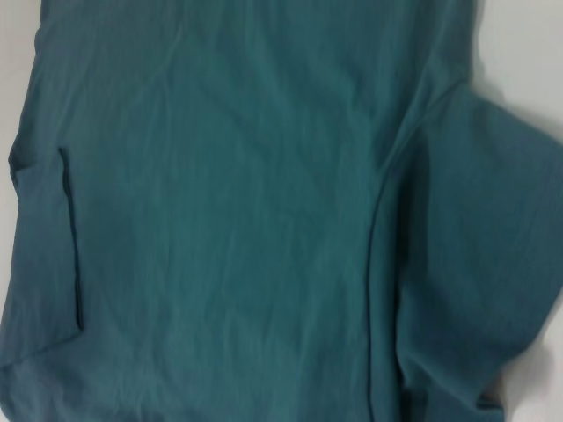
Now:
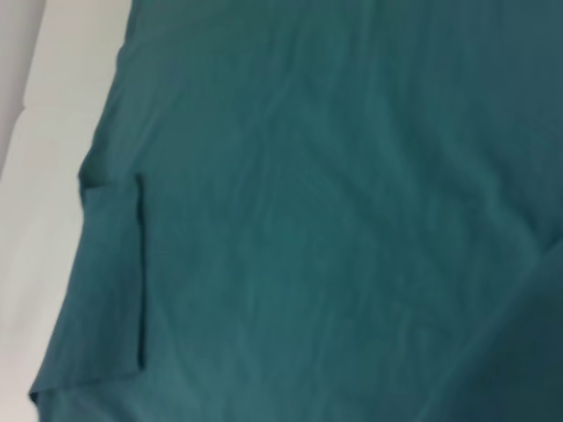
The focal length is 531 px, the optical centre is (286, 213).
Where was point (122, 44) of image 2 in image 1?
[39, 26]
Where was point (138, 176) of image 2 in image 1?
[62, 149]
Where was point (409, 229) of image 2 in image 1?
[288, 147]
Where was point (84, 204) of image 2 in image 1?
[16, 186]
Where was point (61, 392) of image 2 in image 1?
[15, 367]
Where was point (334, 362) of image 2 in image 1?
[237, 282]
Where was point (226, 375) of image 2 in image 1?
[151, 317]
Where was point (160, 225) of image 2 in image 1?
[85, 192]
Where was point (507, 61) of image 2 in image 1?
out of view
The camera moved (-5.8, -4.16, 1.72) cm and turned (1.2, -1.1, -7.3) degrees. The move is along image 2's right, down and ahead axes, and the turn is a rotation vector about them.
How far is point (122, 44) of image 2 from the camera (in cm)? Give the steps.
Match in image 1: (39, 26)
Lens distortion: small
Corrected for the turn = (39, 26) rotated by (-1.2, 1.1, 7.3) degrees = (78, 11)
Shift in x = 78 - 122 = -44 px
Pixels from centre = 78 - 286 = -208 px
Depth = (focal length * move right - pixels from centre * move ahead) / shift = (531 * (-5.8) - (-208) * 1.72) / (-44) = (-3079.8 - (-357.76)) / (-44) = -2722.04 / (-44) = 61.9 cm
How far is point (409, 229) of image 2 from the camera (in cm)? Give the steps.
Match in image 1: (288, 147)
Lens distortion: small
Corrected for the turn = (288, 147) rotated by (-1.2, 1.1, 7.3) degrees = (306, 160)
Shift in x = 306 - 409 = -103 px
Pixels from centre = 306 - 286 = 20 px
Depth = (focal length * move right - pixels from centre * move ahead) / shift = (531 * (-5.8) - 20 * 1.72) / (-103) = (-3079.8 - 34.4) / (-103) = -3114.2 / (-103) = 30.2 cm
